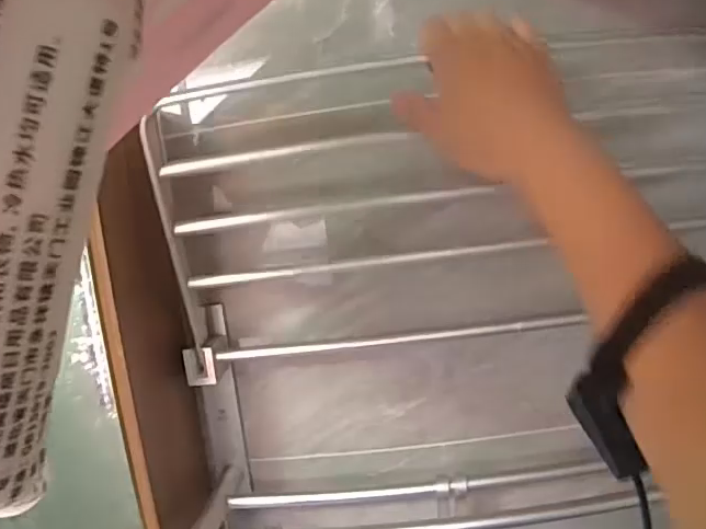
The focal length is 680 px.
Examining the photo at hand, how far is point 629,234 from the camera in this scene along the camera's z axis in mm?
327

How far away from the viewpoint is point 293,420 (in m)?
0.588

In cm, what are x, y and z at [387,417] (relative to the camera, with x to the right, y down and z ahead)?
(3.3, 13.5, 58.9)

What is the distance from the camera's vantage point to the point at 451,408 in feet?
1.931

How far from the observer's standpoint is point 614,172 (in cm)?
34.5

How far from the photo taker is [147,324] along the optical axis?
0.475 meters

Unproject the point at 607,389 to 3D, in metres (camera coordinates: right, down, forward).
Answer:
(0.139, 0.066, 0.341)

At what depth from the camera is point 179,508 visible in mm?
492

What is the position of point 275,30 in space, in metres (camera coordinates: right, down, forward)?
(-0.061, -0.200, 0.548)

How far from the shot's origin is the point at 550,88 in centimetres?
39.2

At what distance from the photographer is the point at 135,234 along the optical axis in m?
0.459

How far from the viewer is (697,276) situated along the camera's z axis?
1.067ft
